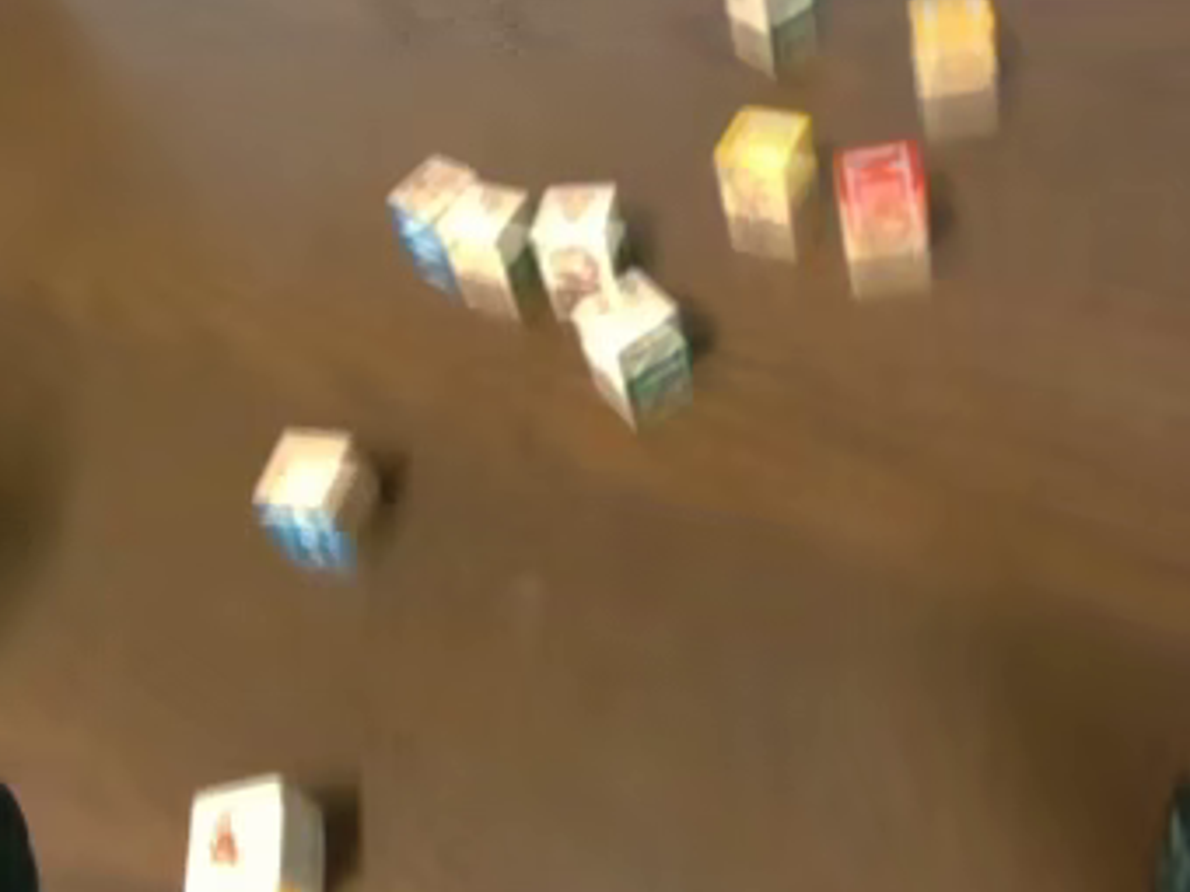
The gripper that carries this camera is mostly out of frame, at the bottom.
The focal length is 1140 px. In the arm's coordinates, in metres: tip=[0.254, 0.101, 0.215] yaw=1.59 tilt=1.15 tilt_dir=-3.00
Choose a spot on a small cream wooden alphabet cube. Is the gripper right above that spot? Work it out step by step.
Small cream wooden alphabet cube: at (484, 229)
Going straight down, the gripper lands: below the image
Offset right in the image ≈ -0.087 m
Offset up in the image ≈ 0.328 m
Image right, in the arm's axes = (cos(yaw), sin(yaw)) = (cos(1.59), sin(1.59)) = (-0.019, 1.000)
Image up, in the arm's axes = (-sin(yaw), cos(yaw)) = (-1.000, -0.019)
Move = offset right × image right + offset up × image up = -0.087 × (-0.019, 1.000) + 0.328 × (-1.000, -0.019) = (-0.326, -0.093) m
Goal = tip + move = (0.254, 0.101) + (-0.326, -0.093) = (-0.072, 0.008) m
Length of the move = √((-0.326)² + (-0.093)²) = 0.339 m
Lined up (within 0.02 m)? 0.339 ≥ 0.02, so no
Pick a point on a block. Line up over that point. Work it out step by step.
Block: at (257, 823)
Going straight down, the gripper lands: below the image
Offset right in the image ≈ -0.146 m
Offset up in the image ≈ 0.096 m
Image right, in the arm's axes = (cos(yaw), sin(yaw)) = (cos(1.59), sin(1.59)) = (-0.019, 1.000)
Image up, in the arm's axes = (-sin(yaw), cos(yaw)) = (-1.000, -0.019)
Move = offset right × image right + offset up × image up = -0.146 × (-0.019, 1.000) + 0.096 × (-1.000, -0.019) = (-0.093, -0.148) m
Goal = tip + move = (0.254, 0.101) + (-0.093, -0.148) = (0.161, -0.047) m
Length of the move = √((-0.093)² + (-0.148)²) = 0.175 m
Lined up before the move (within 0.02 m)? 0.175 ≥ 0.02, so no
